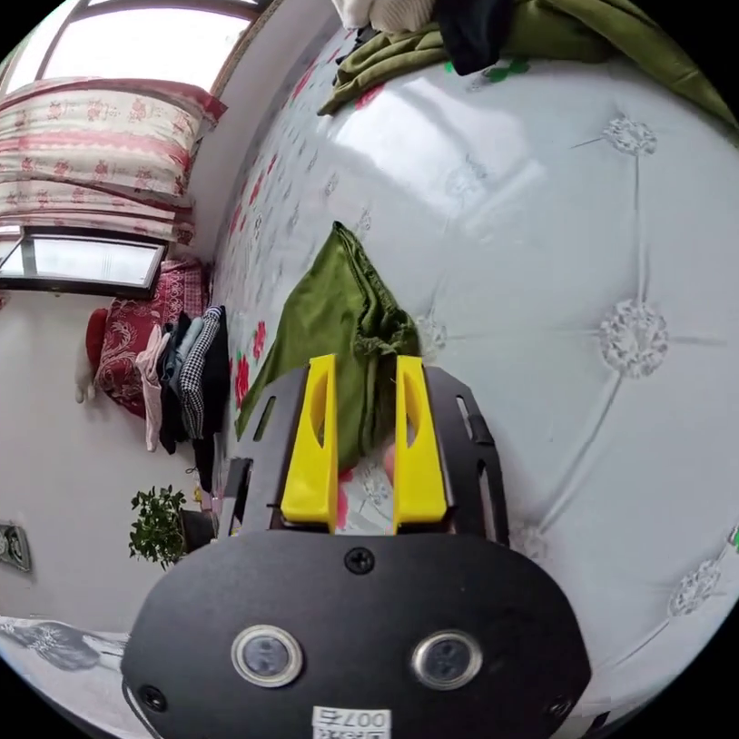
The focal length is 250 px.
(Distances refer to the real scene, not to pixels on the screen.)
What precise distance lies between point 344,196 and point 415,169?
11.9 centimetres

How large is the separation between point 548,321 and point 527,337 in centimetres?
1.4

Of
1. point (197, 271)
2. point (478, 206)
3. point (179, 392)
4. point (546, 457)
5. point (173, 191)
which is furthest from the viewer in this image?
point (197, 271)

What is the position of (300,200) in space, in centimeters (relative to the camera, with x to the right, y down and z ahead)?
(-12.1, -30.5, 39.1)

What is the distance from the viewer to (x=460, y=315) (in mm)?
152

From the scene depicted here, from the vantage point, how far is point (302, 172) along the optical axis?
406 mm

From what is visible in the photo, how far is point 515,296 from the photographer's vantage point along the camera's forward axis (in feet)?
0.41

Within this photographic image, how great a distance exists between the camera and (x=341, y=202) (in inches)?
10.89

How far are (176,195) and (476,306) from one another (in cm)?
183.9

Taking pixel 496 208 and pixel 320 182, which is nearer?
pixel 496 208

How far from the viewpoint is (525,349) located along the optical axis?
0.397 feet

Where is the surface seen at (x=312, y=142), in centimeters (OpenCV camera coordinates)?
(-10.8, -46.4, 39.4)

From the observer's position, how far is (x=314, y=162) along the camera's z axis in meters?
0.37

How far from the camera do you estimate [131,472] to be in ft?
3.56

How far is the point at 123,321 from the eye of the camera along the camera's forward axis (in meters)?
1.06

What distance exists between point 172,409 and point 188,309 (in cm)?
100.6

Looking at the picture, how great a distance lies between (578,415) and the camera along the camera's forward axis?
9.8 cm

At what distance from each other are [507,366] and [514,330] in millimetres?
19

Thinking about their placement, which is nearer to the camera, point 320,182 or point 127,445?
point 320,182

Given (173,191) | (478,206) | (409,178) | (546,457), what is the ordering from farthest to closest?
(173,191) > (409,178) > (478,206) > (546,457)

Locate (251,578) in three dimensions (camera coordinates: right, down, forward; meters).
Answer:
(-0.024, 0.044, 0.039)

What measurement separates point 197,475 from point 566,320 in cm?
160.3

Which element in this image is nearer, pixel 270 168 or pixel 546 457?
pixel 546 457
